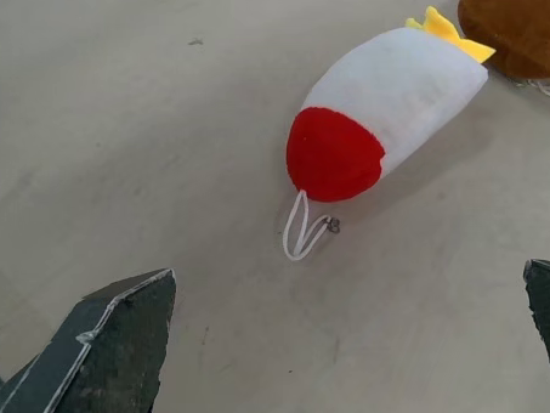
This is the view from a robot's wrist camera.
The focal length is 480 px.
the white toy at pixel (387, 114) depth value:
8.3 in
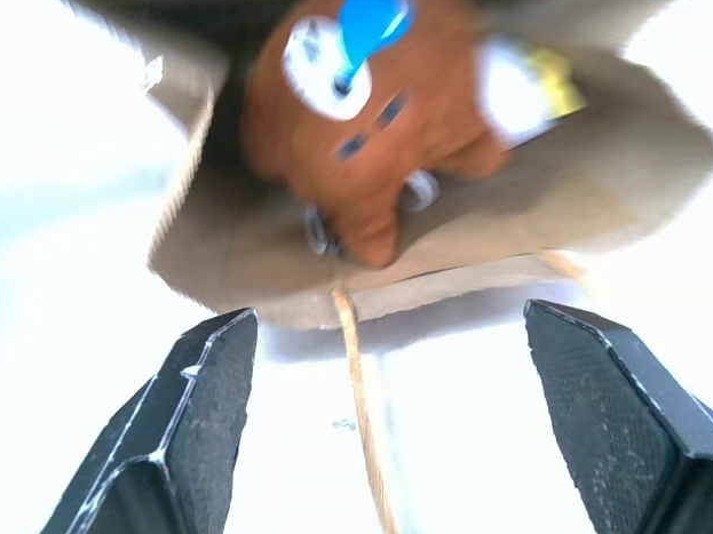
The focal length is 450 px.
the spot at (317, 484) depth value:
5.3 in
